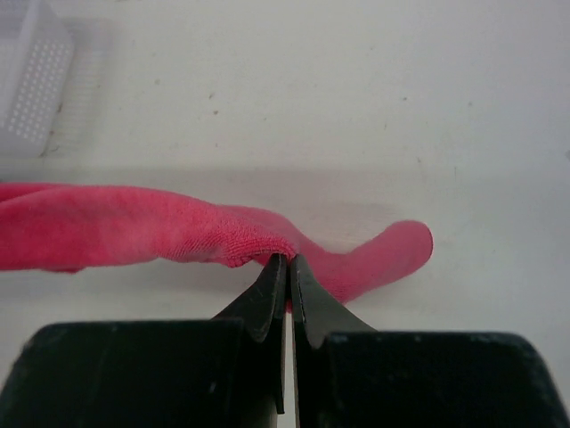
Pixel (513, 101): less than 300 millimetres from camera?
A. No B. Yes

A.

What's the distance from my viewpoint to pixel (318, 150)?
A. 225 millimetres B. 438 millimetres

B.

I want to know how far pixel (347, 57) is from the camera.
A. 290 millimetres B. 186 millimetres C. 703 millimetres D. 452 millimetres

D.

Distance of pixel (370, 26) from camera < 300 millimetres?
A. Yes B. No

B.

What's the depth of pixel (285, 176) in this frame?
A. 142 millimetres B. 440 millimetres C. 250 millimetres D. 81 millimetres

B.

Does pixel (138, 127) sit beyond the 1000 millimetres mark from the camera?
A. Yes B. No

B.

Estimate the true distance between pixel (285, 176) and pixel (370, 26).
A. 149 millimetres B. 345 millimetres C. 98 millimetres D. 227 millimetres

D.

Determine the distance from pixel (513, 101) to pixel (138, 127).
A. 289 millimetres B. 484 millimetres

B.

